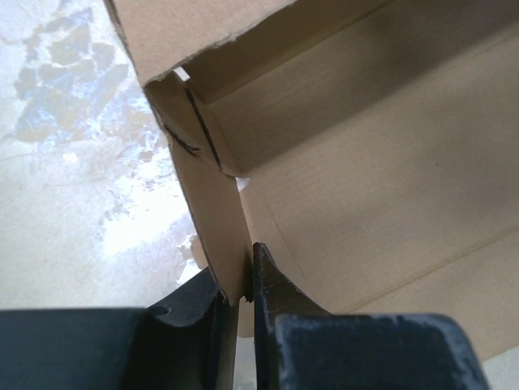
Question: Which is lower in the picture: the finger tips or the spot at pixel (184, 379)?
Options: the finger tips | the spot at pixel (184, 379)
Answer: the spot at pixel (184, 379)

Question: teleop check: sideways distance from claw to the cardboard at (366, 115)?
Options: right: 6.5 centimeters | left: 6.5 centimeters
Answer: right: 6.5 centimeters

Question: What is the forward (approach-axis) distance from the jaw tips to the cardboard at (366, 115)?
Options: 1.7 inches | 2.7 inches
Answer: 2.7 inches

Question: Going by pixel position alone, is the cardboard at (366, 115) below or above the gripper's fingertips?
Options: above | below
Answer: above

